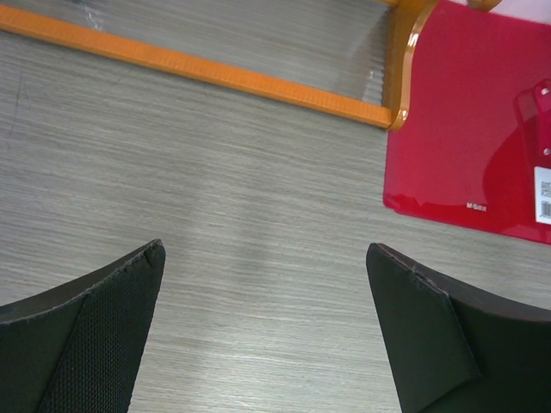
Quick check: fingertips to the red folder at [469, 154], along the approach axis, how far?
8.7 inches

Determine the left-right offset of the red folder at [469, 154] from the fingertips.
9.2 inches to the right

